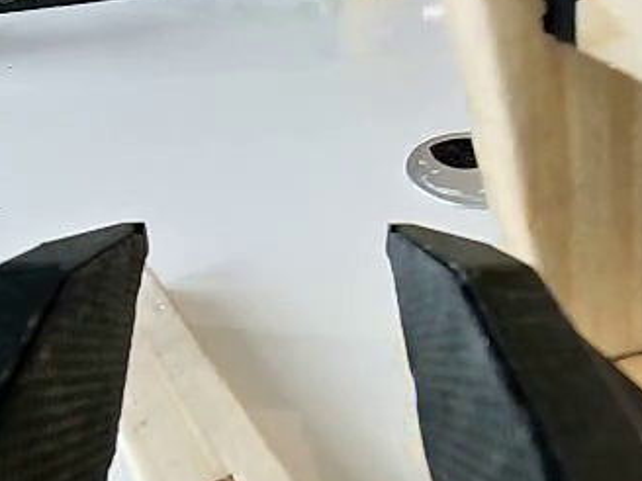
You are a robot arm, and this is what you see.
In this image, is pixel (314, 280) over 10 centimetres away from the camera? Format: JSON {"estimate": true}
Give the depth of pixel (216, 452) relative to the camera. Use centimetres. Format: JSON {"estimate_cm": 15.9}
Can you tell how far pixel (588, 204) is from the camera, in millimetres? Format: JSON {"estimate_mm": 146}
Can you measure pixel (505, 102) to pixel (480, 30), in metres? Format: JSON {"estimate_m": 0.016}
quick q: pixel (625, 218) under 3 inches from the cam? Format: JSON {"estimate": false}
